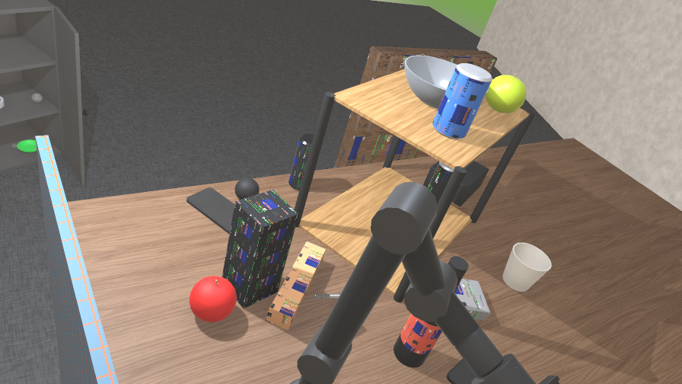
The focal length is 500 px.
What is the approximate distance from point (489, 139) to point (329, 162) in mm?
2022

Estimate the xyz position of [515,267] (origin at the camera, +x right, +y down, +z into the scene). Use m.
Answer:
(0.383, 0.164, 1.087)

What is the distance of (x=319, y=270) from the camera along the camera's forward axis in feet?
3.299

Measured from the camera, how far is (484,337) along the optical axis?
60.7 centimetres

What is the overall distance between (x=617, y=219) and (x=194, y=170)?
1903 millimetres

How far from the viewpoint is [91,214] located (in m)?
0.964

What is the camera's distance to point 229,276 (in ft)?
2.901

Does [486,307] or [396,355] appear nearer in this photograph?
[396,355]

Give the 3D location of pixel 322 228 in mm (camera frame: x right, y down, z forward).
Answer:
(-41, 82, 1101)

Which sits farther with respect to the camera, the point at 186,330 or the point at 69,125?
the point at 69,125

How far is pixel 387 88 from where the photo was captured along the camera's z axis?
3.331 feet

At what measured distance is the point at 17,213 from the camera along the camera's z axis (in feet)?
6.583

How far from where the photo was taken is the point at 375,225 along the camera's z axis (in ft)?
1.658

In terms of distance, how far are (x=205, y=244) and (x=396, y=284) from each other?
1.286 ft

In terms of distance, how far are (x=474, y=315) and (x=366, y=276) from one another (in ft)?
1.746

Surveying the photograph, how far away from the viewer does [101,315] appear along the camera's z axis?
31.28 inches

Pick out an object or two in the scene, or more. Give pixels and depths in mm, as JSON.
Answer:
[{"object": "box", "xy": [259, 246], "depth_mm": 795}, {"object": "can", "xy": [461, 100], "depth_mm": 858}, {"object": "cup", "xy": [522, 273], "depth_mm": 1080}, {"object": "ball", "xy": [246, 188], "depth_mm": 1082}]

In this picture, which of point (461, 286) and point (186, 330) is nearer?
point (186, 330)
